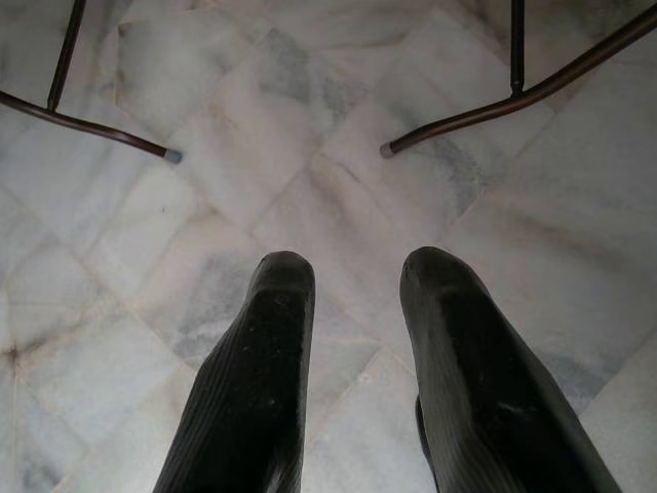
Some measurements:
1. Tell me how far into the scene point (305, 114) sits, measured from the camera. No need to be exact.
83 centimeters
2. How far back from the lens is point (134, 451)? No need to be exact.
74 centimeters
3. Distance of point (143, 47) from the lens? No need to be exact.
93 centimeters
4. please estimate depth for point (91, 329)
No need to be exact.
80 centimeters
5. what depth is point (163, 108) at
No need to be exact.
88 centimeters
